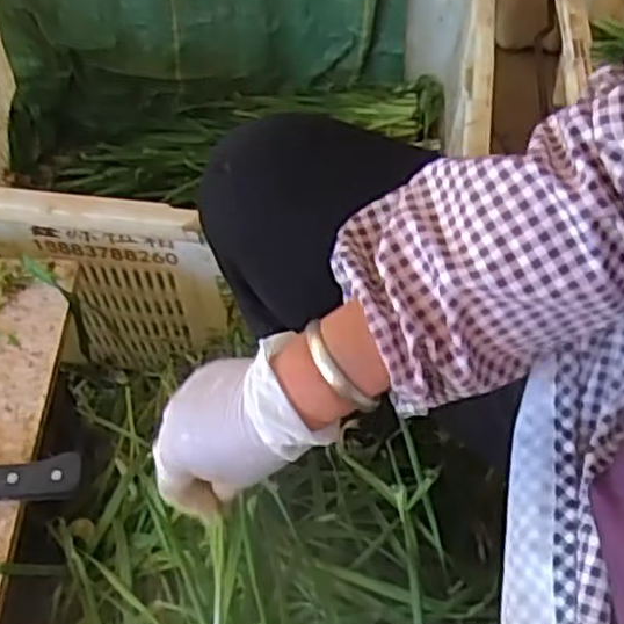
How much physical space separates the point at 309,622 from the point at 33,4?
0.737 m

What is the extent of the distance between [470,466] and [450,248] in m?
0.254

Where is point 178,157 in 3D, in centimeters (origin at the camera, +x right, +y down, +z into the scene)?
(-17.2, -19.8, 104.0)

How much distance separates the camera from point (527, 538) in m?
0.454

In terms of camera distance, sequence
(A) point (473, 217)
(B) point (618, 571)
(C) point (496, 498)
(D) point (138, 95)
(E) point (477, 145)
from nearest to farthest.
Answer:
(B) point (618, 571)
(A) point (473, 217)
(C) point (496, 498)
(E) point (477, 145)
(D) point (138, 95)

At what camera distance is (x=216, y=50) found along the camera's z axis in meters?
1.018

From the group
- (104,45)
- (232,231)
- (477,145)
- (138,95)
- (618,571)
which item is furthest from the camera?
(138,95)

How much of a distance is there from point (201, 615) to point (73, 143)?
797 mm

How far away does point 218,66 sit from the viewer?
3.412 feet

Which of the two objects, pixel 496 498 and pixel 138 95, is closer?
pixel 496 498

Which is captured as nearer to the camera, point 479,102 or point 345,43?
point 479,102

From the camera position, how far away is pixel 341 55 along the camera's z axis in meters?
1.026

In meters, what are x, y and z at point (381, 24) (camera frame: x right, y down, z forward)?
(0.083, -0.347, 0.988)

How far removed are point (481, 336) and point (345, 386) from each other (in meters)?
0.077

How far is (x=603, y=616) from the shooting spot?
40.7 centimetres

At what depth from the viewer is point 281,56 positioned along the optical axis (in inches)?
40.72

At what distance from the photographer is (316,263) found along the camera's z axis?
0.544 m

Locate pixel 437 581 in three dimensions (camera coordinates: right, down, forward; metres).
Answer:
(0.087, 0.188, 0.581)

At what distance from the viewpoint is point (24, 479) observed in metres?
0.573

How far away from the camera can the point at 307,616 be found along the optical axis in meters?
0.542

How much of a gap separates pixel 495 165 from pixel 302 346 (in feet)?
0.477

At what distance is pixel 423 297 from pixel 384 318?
0.085 feet

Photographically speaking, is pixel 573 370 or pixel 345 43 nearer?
pixel 573 370
